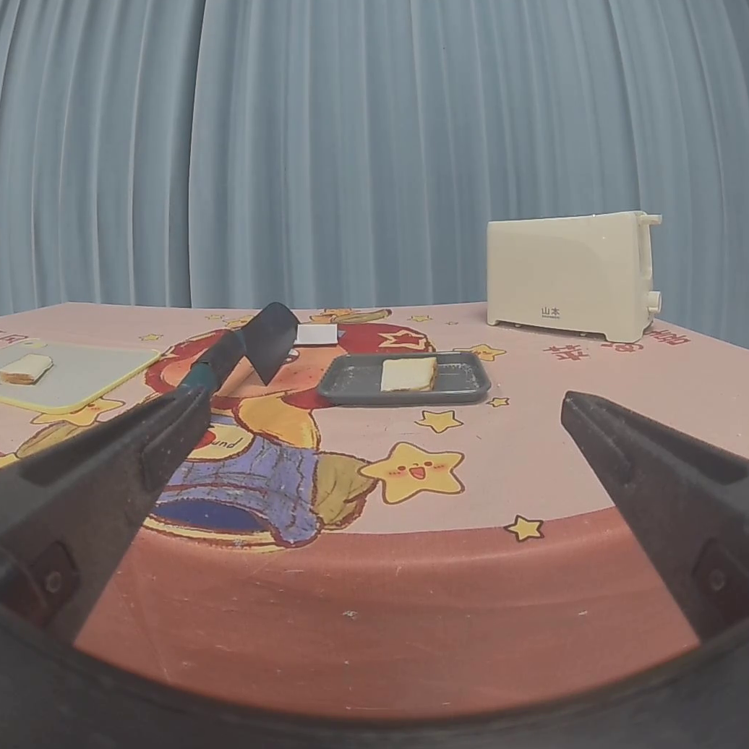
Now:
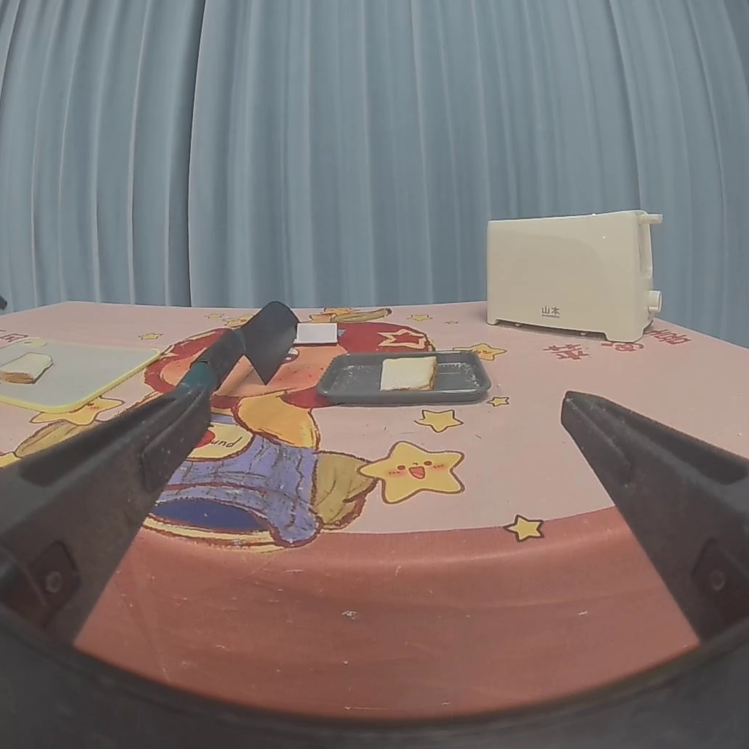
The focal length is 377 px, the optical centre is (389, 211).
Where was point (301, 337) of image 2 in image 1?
[301, 338]
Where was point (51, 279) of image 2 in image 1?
[52, 281]
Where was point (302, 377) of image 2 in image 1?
[303, 377]
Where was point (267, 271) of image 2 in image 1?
[267, 272]
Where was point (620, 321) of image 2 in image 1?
[620, 321]
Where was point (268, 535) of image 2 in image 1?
[269, 535]
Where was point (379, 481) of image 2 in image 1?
[379, 481]
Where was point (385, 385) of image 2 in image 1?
[386, 386]
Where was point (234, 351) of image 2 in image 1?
[235, 352]
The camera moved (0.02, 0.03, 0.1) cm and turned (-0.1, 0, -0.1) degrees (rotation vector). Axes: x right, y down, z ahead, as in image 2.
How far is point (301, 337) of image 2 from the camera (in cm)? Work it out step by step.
In image 1: (301, 338)
Lens distortion: small
Without the rotation = (301, 338) rotated by (0.1, 0, 0.1) degrees = (301, 337)
Shift in x = 301 − 301 = 0 px, too small to triangulate
Depth ≈ 48.4 cm
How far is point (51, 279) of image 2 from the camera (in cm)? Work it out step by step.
In image 1: (52, 281)
Lens distortion: too large to triangulate
Depth ≈ 128.5 cm
